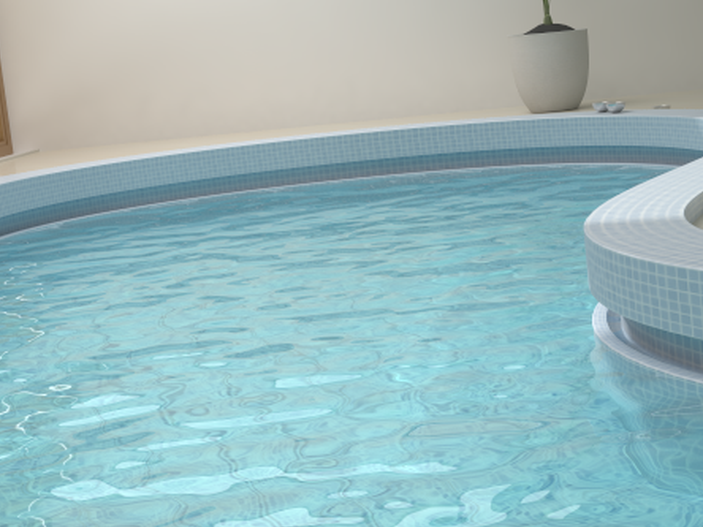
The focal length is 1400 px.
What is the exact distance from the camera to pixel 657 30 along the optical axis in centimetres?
1207

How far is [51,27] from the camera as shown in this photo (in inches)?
502

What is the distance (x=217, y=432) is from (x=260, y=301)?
6.30 ft

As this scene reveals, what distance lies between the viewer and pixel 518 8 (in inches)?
480

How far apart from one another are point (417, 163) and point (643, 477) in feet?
23.4

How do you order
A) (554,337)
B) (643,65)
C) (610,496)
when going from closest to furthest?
1. (610,496)
2. (554,337)
3. (643,65)

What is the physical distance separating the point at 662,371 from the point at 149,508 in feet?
5.02

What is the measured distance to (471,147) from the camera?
10008mm

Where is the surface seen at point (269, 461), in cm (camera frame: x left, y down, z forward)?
(21, 51, 372)

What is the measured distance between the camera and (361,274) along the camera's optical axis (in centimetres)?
630

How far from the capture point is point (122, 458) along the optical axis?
3.92 metres

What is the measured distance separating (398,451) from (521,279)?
2.21 meters

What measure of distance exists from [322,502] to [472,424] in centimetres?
61

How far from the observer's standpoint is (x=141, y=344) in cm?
538

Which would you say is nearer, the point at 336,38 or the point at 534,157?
the point at 534,157

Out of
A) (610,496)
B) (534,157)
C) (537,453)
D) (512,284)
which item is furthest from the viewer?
(534,157)

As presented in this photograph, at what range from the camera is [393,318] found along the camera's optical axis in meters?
5.28

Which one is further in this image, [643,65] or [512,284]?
[643,65]

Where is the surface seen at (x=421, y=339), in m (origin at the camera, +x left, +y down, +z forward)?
(-0.25, 0.26, 4.88)

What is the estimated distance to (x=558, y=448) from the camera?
11.5 feet

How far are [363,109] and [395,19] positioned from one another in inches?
33.4

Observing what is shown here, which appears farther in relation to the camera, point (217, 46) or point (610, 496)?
point (217, 46)

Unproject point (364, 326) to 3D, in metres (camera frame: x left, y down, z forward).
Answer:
(-0.05, 0.23, 5.20)
